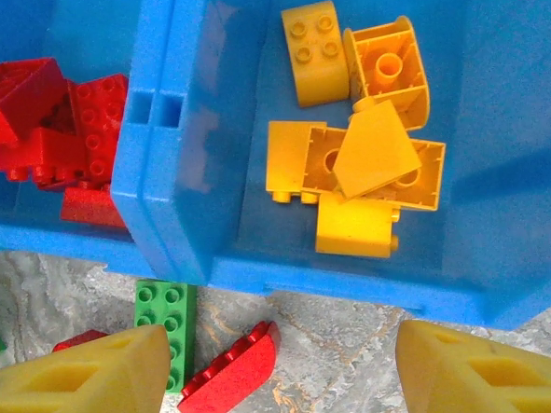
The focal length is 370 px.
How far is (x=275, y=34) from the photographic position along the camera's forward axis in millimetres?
236

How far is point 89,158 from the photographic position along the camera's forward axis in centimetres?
21.4

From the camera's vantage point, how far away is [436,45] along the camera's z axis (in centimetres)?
22.6

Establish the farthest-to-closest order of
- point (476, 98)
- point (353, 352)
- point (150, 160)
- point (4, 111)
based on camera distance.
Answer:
point (353, 352)
point (476, 98)
point (4, 111)
point (150, 160)

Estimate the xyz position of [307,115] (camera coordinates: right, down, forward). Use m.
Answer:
(0.020, -0.058, 0.229)

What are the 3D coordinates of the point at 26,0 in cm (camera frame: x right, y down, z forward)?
(-16.7, -13.8, 24.2)

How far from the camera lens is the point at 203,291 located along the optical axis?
230mm

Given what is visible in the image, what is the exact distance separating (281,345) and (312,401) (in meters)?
0.038

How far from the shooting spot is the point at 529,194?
0.461ft

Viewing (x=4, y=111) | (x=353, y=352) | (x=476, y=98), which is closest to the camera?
(x=4, y=111)

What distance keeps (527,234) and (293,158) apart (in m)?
0.110

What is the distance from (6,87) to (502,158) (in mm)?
245

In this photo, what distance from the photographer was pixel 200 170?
0.478 ft

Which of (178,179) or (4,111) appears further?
(4,111)

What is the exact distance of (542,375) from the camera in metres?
0.064

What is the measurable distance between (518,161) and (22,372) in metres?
0.176

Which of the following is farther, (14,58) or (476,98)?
(14,58)

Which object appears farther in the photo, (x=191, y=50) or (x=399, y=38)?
(x=399, y=38)

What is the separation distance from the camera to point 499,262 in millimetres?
158

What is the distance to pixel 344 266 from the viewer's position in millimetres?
187

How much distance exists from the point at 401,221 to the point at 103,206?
0.568 ft

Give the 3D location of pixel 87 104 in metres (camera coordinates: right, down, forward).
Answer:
(-0.113, -0.061, 0.217)

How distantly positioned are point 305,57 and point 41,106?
14.9 cm
